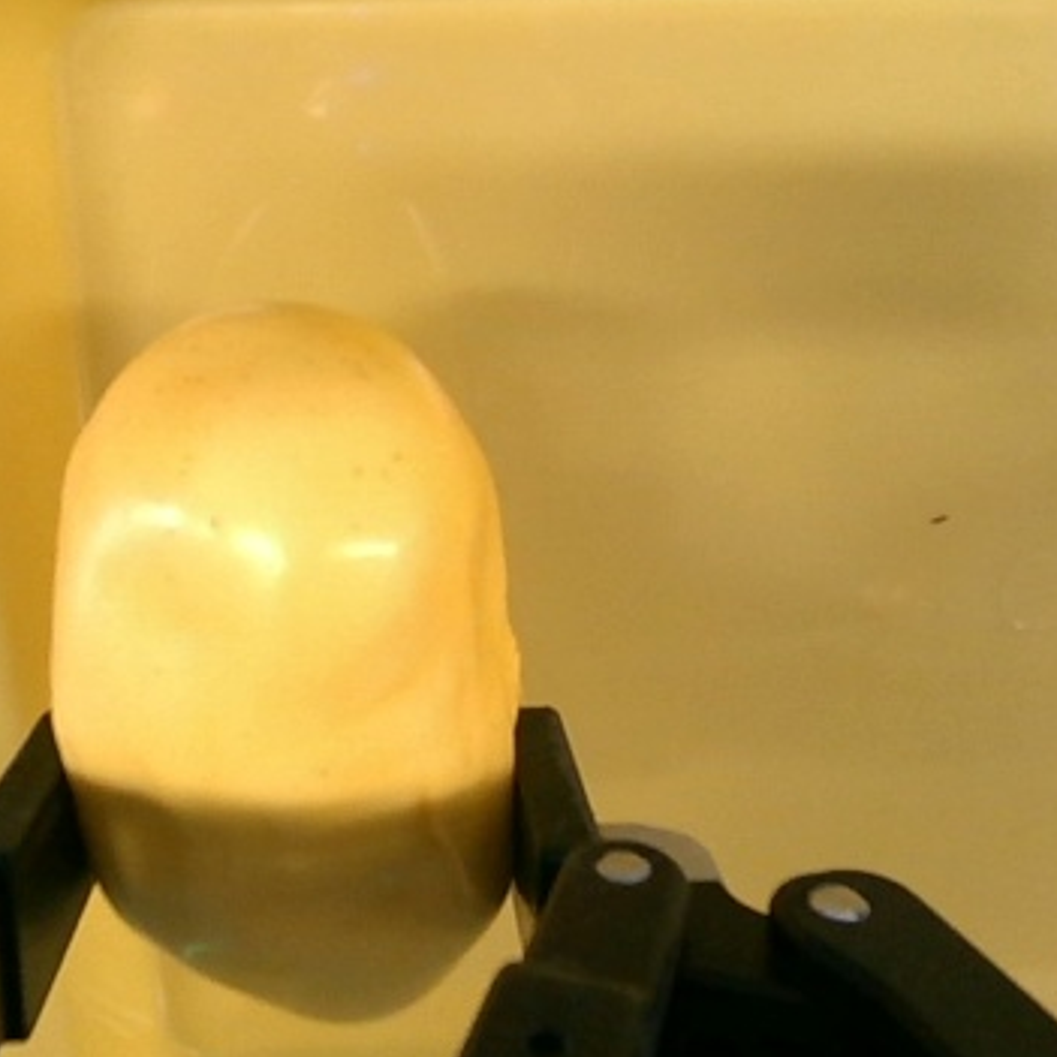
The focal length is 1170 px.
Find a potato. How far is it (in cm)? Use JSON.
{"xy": [284, 618], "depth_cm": 12.9}
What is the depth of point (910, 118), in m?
0.190
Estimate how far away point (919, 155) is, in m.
0.192
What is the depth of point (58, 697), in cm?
14.3
